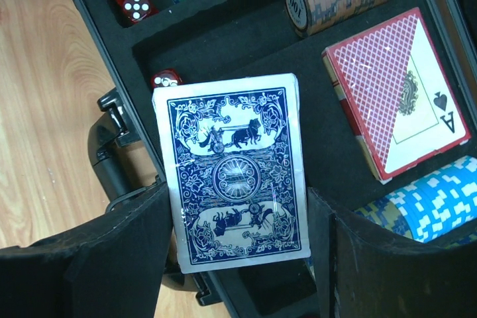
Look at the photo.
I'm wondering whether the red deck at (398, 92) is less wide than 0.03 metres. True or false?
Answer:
false
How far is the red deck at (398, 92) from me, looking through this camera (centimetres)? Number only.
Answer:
17.6
